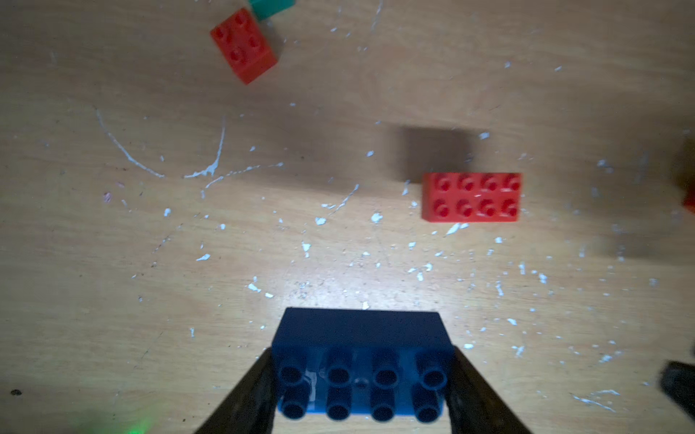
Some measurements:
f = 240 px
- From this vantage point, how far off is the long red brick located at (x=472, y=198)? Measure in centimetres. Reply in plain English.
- From the viewpoint of this photo, the long red brick located at (x=472, y=198) is 16.1 centimetres away.
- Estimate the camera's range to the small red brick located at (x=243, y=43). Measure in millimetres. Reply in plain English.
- From the viewpoint of this photo, the small red brick located at (x=243, y=43) is 174 millimetres away.
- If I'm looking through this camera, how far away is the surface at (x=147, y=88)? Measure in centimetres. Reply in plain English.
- The surface at (x=147, y=88) has a depth from the camera of 19.0 centimetres.
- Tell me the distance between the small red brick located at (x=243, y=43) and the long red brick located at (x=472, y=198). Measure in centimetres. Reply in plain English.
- Measured point to point, the small red brick located at (x=243, y=43) and the long red brick located at (x=472, y=198) are 19.0 centimetres apart.
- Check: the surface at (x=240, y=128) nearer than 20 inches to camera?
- yes
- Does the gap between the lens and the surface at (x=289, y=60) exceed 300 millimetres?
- no
